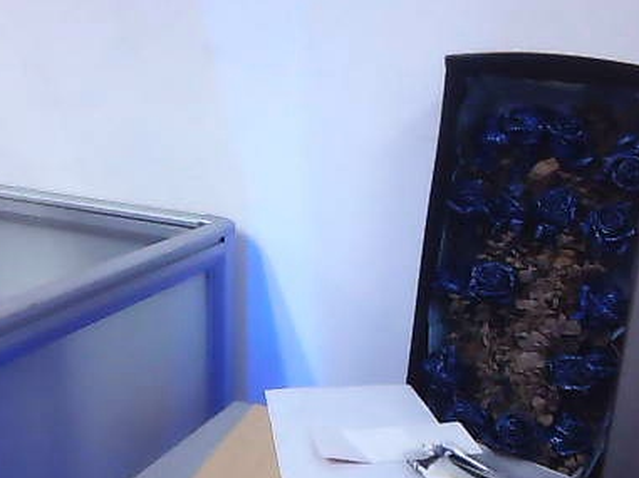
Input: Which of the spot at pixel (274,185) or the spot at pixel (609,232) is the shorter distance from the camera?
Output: the spot at pixel (609,232)
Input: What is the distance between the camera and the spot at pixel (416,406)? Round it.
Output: 71 cm
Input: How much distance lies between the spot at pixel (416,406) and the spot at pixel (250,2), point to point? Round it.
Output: 54 cm
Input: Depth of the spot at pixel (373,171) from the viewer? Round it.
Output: 94 cm
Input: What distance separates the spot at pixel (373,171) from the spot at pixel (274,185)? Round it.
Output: 14 cm
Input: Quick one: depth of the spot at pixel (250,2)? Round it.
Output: 96 cm
